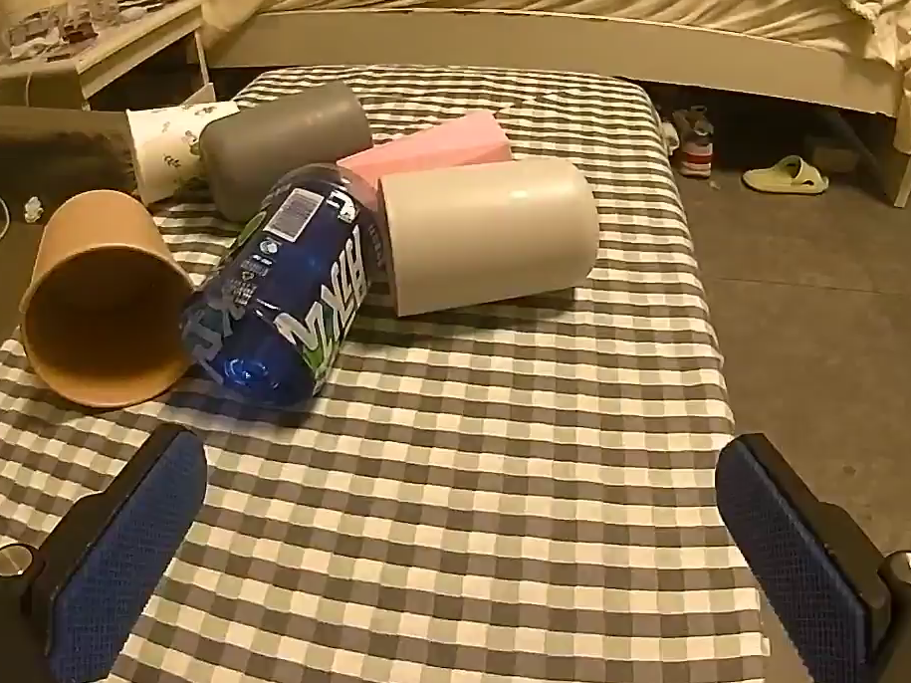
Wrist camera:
**Camera's view: is leftward or rightward the way to push the brown cup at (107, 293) so it ends up touching the blue plastic bottle at (267, 321)?**
rightward

**If the brown cup is towed to the right on screen, is it being pulled toward the blue plastic bottle at (267, 321)?**
yes

